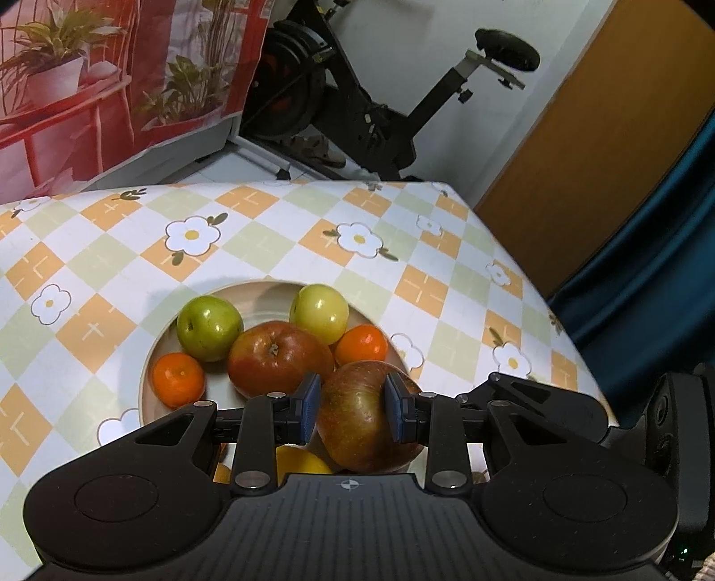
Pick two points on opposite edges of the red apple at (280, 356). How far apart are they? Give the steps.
Real size ≈ 6.1 cm
Edges: (228, 374), (321, 343)
Size in pixels = √((321 - 228)² + (374 - 343)²) = 98 px
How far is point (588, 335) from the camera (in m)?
0.667
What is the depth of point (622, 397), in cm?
47.8
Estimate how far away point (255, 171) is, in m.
1.179
